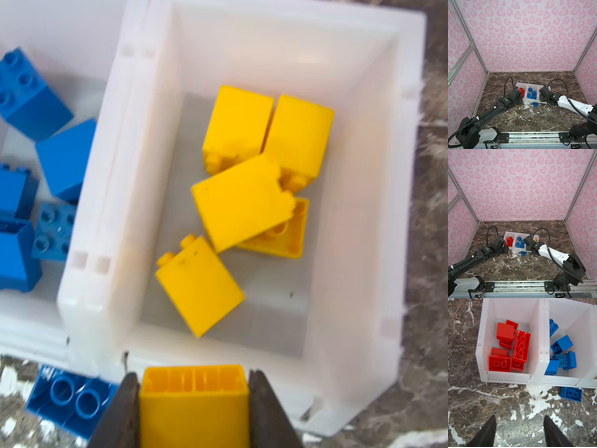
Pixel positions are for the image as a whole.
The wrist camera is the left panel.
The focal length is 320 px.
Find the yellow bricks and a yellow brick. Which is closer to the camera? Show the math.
Yellow bricks: at (245, 201), depth: about 14.8 cm
Yellow brick: at (193, 416), depth: about 8.8 cm
Depths: 8.8 < 14.8
Closer to the camera: yellow brick
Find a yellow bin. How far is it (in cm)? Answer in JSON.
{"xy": [405, 171], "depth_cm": 12.6}
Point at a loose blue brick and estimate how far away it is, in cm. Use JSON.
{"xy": [71, 398], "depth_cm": 17.5}
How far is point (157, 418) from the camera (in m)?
0.089
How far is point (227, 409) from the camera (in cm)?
8.8
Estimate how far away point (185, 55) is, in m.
0.174
